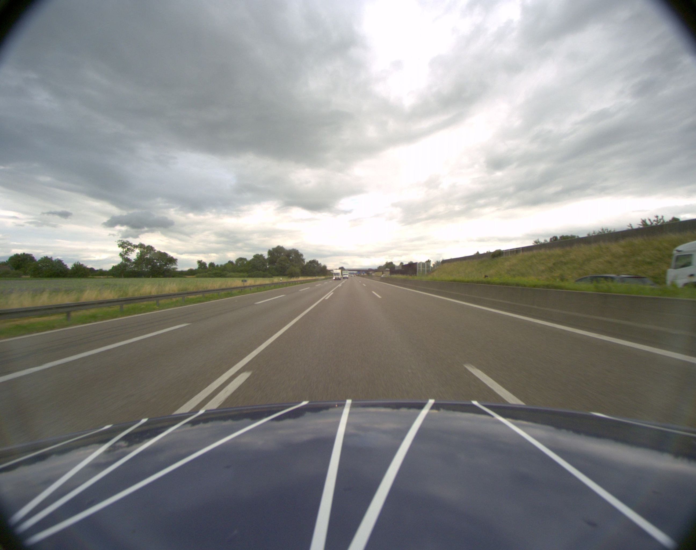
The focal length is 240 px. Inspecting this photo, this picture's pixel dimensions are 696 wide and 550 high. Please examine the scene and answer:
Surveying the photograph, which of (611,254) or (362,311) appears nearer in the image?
(362,311)

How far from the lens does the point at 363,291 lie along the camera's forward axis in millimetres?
22620

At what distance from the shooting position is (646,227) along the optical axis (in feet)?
104

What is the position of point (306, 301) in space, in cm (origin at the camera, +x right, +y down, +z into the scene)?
(-277, 153, 1571)

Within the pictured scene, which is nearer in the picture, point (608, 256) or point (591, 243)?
point (608, 256)

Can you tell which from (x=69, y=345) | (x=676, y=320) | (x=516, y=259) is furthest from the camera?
(x=516, y=259)

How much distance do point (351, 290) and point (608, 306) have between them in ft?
64.6

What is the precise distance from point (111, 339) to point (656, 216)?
6084cm

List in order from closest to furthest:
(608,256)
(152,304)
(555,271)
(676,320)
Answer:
1. (676,320)
2. (152,304)
3. (608,256)
4. (555,271)

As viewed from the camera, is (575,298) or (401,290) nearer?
(575,298)

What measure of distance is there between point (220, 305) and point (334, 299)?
703 centimetres

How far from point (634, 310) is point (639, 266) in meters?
34.3

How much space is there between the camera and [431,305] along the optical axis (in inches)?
478

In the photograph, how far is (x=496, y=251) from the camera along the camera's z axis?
209 feet

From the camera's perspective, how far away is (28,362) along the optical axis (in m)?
5.14

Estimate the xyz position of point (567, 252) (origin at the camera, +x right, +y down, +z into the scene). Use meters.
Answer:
(36.67, -4.16, 41.15)

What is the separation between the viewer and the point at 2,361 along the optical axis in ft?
17.2

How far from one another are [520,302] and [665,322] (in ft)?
13.8

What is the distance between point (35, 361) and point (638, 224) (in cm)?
6105

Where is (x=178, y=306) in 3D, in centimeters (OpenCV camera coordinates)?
(-970, 161, 1391)

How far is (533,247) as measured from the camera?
51.6 meters

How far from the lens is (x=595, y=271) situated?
31.4 m

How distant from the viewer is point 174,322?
9362 millimetres
